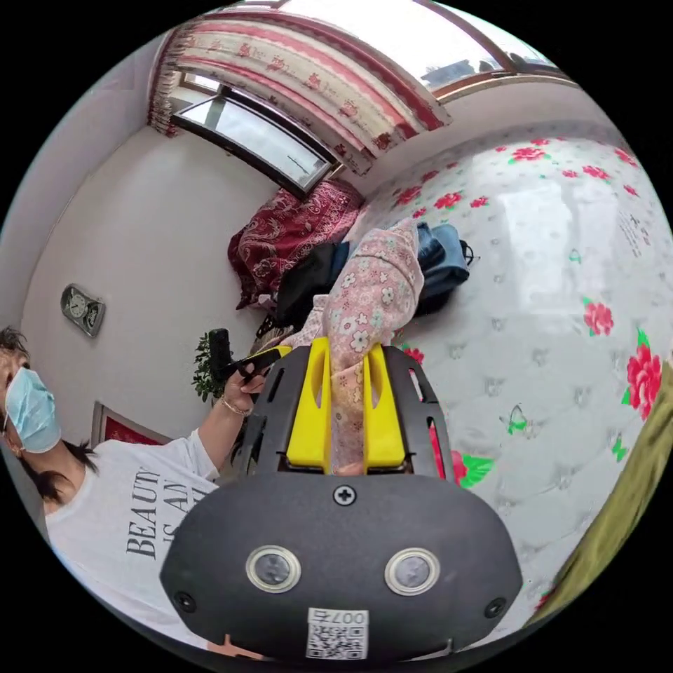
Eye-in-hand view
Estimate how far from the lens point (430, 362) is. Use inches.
17 in
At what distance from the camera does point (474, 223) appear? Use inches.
19 in
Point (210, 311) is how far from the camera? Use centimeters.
136 cm
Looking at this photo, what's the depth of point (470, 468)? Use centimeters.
25 cm
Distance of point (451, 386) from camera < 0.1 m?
No
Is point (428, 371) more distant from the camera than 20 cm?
Yes
